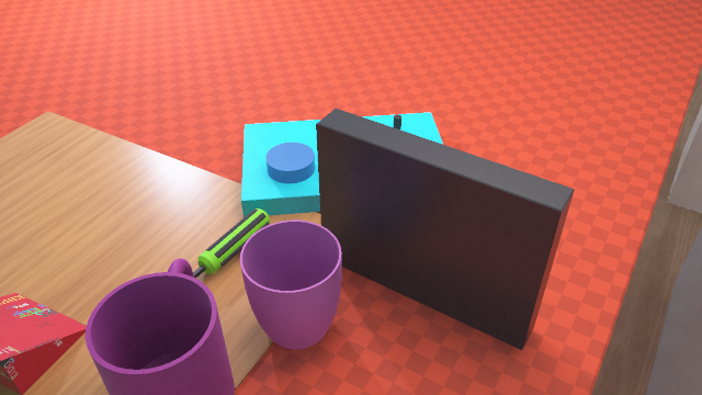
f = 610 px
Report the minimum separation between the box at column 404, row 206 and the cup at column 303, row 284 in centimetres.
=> about 3 cm
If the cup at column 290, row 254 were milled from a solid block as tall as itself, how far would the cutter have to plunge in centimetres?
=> about 7 cm
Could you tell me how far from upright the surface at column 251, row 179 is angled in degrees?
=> about 90 degrees
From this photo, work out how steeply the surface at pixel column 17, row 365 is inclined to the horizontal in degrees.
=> about 90 degrees
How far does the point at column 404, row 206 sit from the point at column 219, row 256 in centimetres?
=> about 17 cm
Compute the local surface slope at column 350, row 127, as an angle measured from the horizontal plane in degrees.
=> about 1 degree
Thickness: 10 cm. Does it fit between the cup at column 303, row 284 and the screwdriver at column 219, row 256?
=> nope
